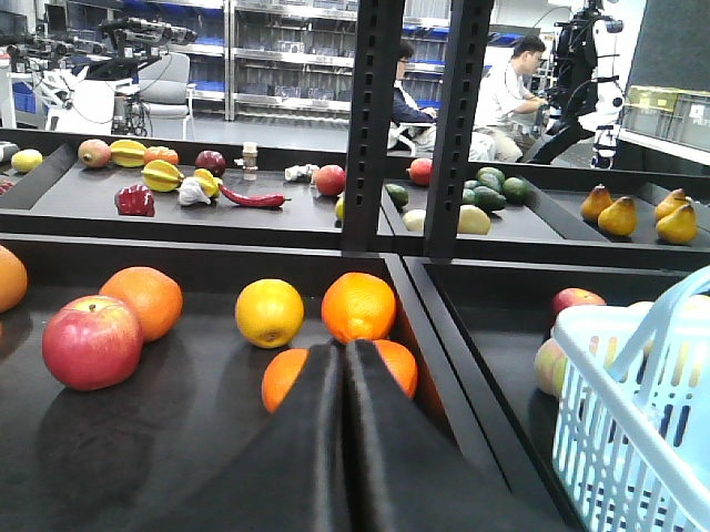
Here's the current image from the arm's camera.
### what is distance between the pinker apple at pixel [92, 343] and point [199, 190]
69.7 centimeters

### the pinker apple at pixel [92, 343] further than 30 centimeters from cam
yes

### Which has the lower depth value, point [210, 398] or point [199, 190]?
point [210, 398]

